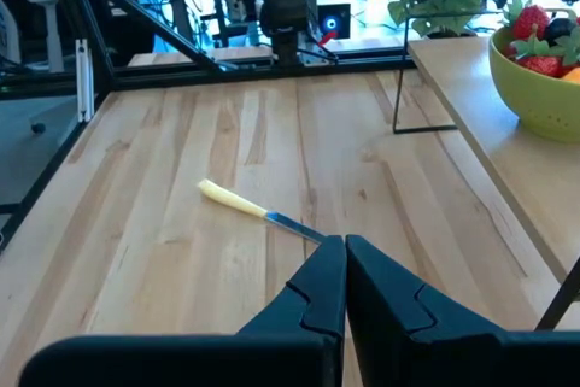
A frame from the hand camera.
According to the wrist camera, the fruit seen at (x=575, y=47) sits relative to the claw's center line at 5.4 cm up.
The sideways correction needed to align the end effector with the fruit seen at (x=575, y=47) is 18.8 cm right.
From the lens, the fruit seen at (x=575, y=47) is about 29.3 cm away.
